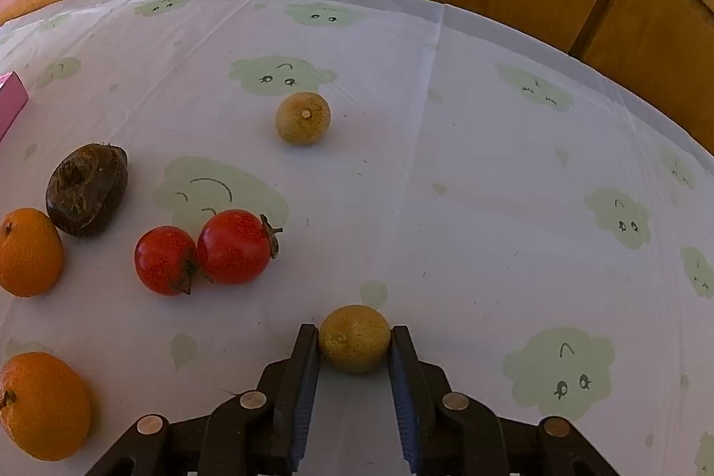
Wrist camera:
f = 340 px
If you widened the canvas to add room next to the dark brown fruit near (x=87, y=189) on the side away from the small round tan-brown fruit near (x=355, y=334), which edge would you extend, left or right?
left

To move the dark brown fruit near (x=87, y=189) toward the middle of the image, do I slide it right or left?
right

